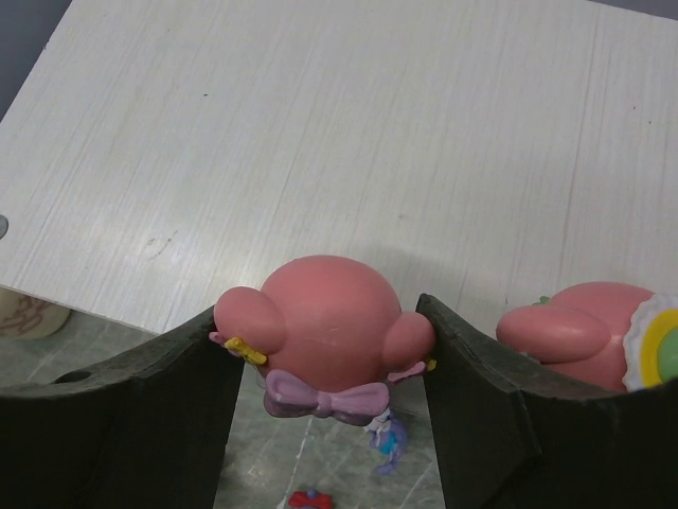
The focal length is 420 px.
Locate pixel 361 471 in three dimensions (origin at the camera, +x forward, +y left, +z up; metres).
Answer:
(0.455, -0.016, -0.240)

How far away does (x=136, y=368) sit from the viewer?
8.1cm

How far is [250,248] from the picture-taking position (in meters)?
0.160

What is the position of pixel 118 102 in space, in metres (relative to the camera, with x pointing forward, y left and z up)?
(0.178, 0.098, 0.065)

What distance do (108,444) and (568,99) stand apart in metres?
0.200

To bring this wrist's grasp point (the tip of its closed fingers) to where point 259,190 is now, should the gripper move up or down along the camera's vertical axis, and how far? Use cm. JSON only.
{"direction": "up", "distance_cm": 4.3}

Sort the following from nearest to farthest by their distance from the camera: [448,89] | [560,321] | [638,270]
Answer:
[560,321]
[638,270]
[448,89]

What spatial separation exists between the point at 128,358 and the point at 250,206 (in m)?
0.087

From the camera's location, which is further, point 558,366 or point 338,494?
point 338,494

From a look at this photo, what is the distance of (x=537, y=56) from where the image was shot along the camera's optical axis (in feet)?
0.604

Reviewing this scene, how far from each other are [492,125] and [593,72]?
55 mm

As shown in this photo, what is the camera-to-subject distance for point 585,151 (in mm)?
172

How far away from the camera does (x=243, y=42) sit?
0.610 ft

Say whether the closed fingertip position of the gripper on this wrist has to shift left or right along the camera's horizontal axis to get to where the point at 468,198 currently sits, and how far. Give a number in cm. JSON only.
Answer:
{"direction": "right", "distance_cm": 5.4}

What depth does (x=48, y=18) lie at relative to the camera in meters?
0.598

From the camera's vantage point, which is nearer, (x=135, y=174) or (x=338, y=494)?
(x=135, y=174)

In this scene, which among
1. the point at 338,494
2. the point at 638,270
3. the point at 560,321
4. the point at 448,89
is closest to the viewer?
the point at 560,321

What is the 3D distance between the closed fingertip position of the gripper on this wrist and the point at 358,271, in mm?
38

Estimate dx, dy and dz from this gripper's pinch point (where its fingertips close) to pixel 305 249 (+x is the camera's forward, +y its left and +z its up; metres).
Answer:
(0.011, 0.011, 0.020)

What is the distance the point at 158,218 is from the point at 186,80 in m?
0.064

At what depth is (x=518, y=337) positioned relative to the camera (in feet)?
0.370

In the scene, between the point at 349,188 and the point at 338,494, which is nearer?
the point at 349,188

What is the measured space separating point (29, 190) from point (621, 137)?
0.245 meters

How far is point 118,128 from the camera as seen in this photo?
17.4cm

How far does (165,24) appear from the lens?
7.42 inches

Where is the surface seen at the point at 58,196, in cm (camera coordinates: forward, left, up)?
(16.6, 11.6, 2.2)

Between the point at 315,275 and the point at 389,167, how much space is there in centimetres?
7.6
